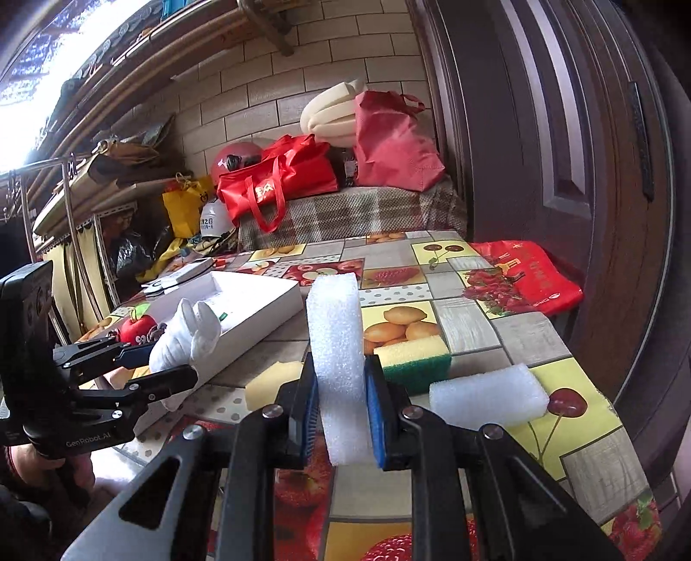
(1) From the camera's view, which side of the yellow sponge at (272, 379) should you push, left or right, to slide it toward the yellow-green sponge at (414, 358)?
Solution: left
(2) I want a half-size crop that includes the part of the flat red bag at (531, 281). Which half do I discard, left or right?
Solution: left
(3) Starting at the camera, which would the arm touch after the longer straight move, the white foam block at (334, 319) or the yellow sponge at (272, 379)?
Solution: the yellow sponge
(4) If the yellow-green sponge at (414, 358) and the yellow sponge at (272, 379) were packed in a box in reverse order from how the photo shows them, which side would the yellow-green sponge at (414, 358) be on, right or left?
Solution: left
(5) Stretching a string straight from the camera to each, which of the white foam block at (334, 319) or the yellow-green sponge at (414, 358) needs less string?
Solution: the white foam block
